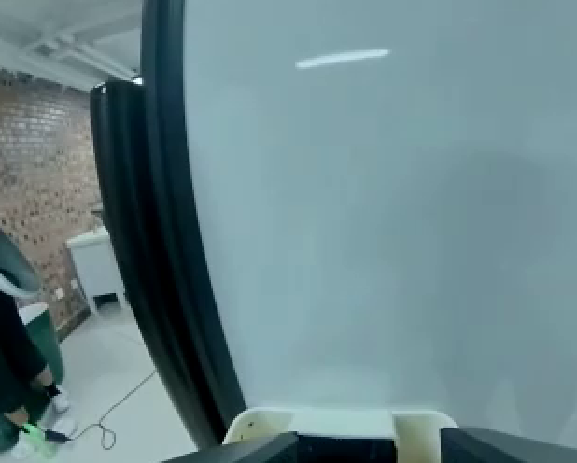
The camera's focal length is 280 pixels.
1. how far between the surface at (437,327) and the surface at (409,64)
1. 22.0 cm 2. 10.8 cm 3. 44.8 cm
2.
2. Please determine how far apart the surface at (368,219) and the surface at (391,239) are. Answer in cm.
1.2 cm
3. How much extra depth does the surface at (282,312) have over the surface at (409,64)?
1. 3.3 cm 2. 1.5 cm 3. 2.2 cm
1.
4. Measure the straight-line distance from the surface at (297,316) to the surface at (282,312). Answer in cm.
0.7 cm
